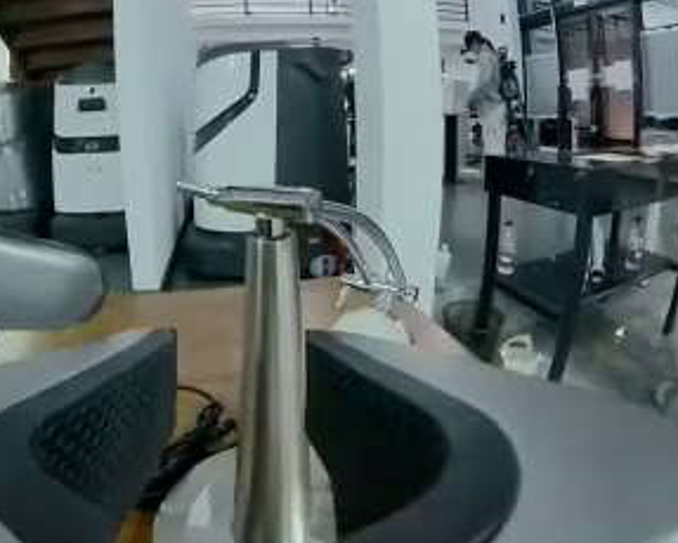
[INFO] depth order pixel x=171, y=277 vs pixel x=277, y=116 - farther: pixel x=171, y=277
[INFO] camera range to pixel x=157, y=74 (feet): 4.0
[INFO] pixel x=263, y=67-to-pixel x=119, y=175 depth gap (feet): 1.1
